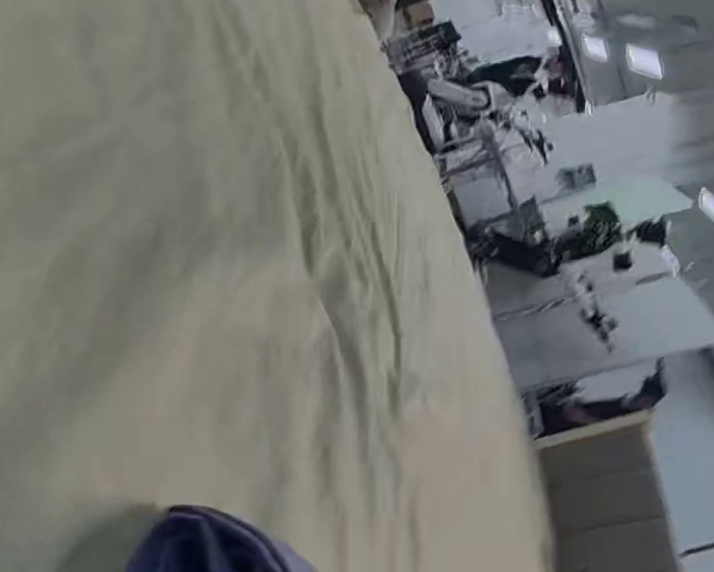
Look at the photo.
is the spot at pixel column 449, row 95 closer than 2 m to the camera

nope

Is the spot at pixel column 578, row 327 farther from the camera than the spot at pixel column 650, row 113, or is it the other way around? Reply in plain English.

The spot at pixel column 650, row 113 is further away.

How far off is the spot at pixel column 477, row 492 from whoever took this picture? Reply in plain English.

It's about 0.5 m away.

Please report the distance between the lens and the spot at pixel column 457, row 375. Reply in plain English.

The depth is 0.6 m.

